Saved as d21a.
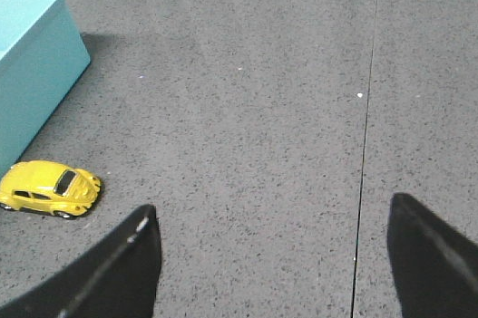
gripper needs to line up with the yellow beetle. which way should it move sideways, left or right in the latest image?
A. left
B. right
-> A
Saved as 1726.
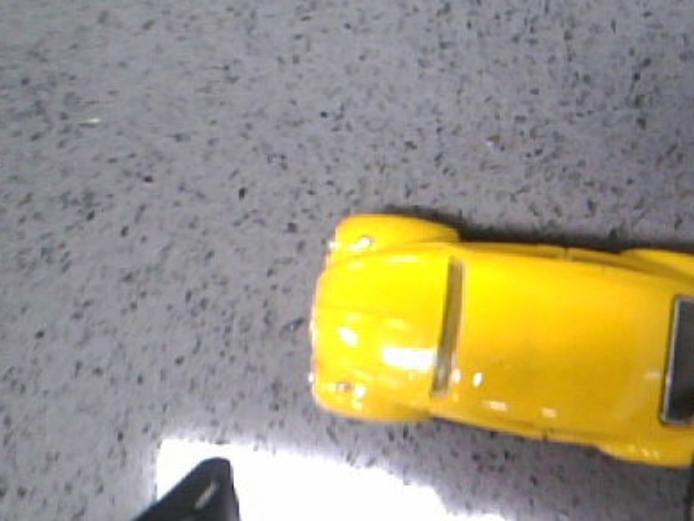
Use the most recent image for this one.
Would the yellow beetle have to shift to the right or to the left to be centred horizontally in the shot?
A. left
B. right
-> A
